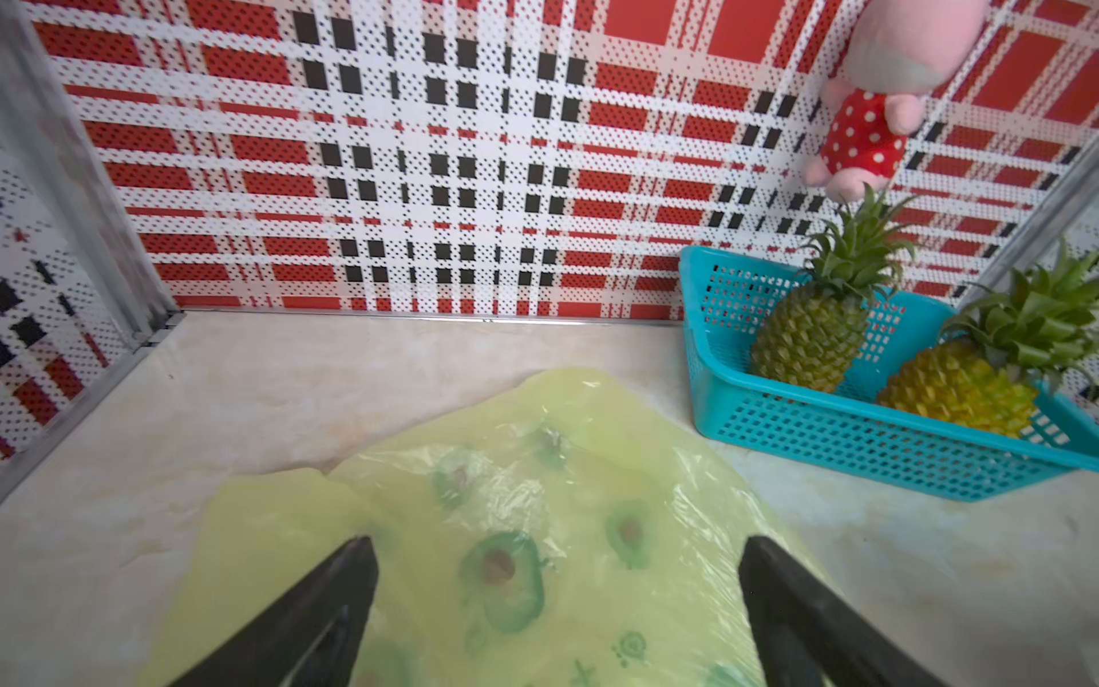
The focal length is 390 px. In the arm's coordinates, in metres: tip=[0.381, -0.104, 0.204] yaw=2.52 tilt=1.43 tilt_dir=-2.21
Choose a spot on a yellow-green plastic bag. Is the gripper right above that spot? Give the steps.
Yellow-green plastic bag: pixel (558, 521)
Where the gripper would land: below the image
Error right in the image ≈ 0.026 m
Error up in the image ≈ 0.130 m
Image right, in the arm's axes = (cos(yaw), sin(yaw)) = (cos(2.52), sin(2.52)) = (-0.813, 0.582)
Image up, in the arm's axes = (-sin(yaw), cos(yaw)) = (-0.582, -0.813)
Move = error right × image right + error up × image up = 0.026 × (-0.813, 0.582) + 0.130 × (-0.582, -0.813) = (-0.097, -0.091) m
Goal = tip + move = (0.381, -0.104) + (-0.097, -0.091) = (0.284, -0.195) m
Length of the move = √((-0.097)² + (-0.091)²) = 0.133 m
Lined up (within 0.02 m)? 0.133 ≥ 0.02, so no
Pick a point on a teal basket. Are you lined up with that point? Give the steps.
Teal basket: pixel (830, 430)
Where the gripper would land: below the image
Error right in the image ≈ 0.264 m
Error up in the image ≈ 0.191 m
Image right, in the arm's axes = (cos(yaw), sin(yaw)) = (cos(2.52), sin(2.52)) = (-0.813, 0.582)
Image up, in the arm's axes = (-sin(yaw), cos(yaw)) = (-0.582, -0.813)
Move = error right × image right + error up × image up = 0.264 × (-0.813, 0.582) + 0.191 × (-0.582, -0.813) = (-0.326, -0.002) m
Goal = tip + move = (0.381, -0.104) + (-0.326, -0.002) = (0.055, -0.106) m
Length of the move = √((-0.326)² + (-0.002)²) = 0.326 m
Lined up (within 0.02 m)? 0.326 ≥ 0.02, so no
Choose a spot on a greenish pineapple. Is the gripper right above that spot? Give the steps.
Greenish pineapple: pixel (810, 337)
Where the gripper would land: below the image
Error right in the image ≈ 0.282 m
Error up in the image ≈ 0.285 m
Image right, in the arm's axes = (cos(yaw), sin(yaw)) = (cos(2.52), sin(2.52)) = (-0.813, 0.582)
Image up, in the arm's axes = (-sin(yaw), cos(yaw)) = (-0.582, -0.813)
Move = error right × image right + error up × image up = 0.282 × (-0.813, 0.582) + 0.285 × (-0.582, -0.813) = (-0.395, -0.068) m
Goal = tip + move = (0.381, -0.104) + (-0.395, -0.068) = (-0.014, -0.172) m
Length of the move = √((-0.395)² + (-0.068)²) = 0.401 m
Lined up (within 0.02 m)? 0.401 ≥ 0.02, so no
